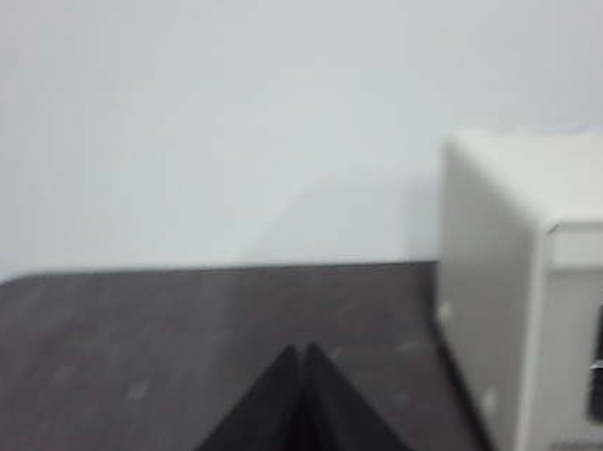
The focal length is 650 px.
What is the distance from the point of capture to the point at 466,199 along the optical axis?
1.552ft

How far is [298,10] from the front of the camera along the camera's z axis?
0.678 meters

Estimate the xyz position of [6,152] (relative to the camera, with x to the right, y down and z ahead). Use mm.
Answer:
(-327, -81, 723)

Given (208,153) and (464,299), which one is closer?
(464,299)

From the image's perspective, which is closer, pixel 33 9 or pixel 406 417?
pixel 406 417

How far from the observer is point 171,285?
29.16 inches

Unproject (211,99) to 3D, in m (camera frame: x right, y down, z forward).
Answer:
(-0.099, -0.138, 0.708)

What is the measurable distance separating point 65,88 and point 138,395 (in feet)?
1.144

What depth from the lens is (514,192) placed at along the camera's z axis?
0.380 meters

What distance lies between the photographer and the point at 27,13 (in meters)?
0.672

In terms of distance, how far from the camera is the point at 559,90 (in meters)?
0.714

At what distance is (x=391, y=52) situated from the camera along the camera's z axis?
0.695 metres

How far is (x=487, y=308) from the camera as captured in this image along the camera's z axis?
0.433m

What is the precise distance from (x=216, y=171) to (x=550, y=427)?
462 mm

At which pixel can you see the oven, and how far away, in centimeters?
(592,291), 35.4 centimeters

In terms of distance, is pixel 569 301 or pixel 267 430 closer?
pixel 267 430

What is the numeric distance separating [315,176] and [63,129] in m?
0.284

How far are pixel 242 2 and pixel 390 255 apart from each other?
0.337m
